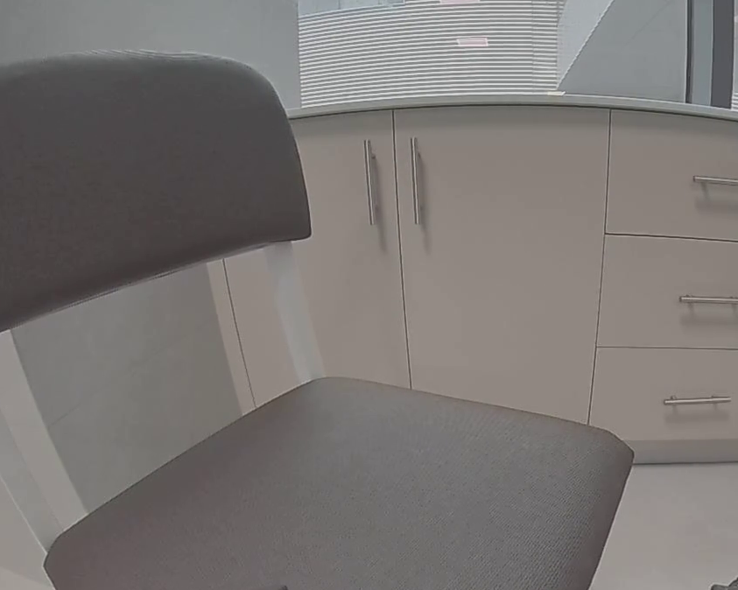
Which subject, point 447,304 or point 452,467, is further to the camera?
point 447,304

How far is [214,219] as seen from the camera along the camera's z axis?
17.22 inches

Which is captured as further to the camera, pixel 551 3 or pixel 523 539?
pixel 551 3

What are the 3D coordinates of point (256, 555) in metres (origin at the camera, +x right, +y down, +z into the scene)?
(-0.081, 0.165, 0.270)

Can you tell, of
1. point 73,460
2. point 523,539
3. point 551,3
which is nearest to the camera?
point 523,539

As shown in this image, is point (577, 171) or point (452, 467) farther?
point (577, 171)

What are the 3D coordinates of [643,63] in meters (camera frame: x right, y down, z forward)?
(0.730, -0.698, 1.088)

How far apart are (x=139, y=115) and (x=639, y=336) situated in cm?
84.4

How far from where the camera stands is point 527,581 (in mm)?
213

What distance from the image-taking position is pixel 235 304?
0.981 meters

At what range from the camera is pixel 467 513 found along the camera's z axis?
0.909ft

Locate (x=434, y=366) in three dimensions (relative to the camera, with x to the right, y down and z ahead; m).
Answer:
(0.130, 0.143, 0.905)

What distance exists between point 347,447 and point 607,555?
0.642 metres

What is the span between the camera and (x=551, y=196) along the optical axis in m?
0.755

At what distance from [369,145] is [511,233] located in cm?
29.7

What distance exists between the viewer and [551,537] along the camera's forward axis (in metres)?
0.242

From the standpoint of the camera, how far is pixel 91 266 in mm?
351

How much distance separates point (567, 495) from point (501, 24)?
129.4 centimetres

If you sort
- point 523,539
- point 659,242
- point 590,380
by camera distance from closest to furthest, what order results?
1. point 523,539
2. point 659,242
3. point 590,380

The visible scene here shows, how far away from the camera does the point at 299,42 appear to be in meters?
1.348

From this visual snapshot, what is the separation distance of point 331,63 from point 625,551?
4.840 feet

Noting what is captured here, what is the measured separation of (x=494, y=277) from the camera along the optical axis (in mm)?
822

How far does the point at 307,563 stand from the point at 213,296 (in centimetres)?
80.3
